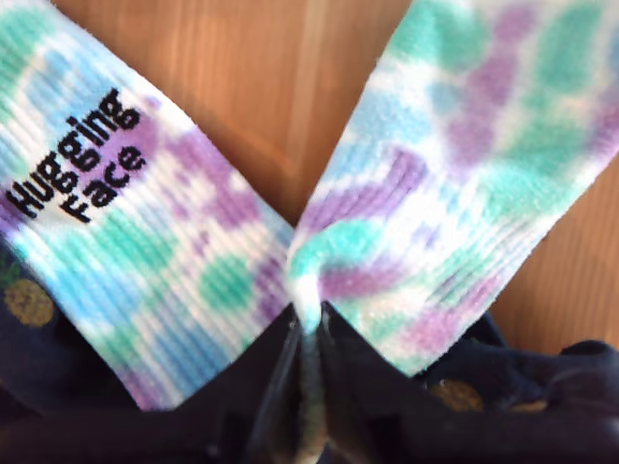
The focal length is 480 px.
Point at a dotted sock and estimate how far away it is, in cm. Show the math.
Position in the image: (158, 249)
Endpoints: (22, 260), (187, 118)
Size in pixels = √((187 − 22)² + (260 − 118)²) = 218 px
Physical size ≈ 7.5 cm
Depth = focal length × physical size ÷ size in pixels = 480 × 7.5 ÷ 218 = 16.5 cm
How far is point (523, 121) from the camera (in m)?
0.150
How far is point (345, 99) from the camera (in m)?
0.167
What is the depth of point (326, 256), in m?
0.134
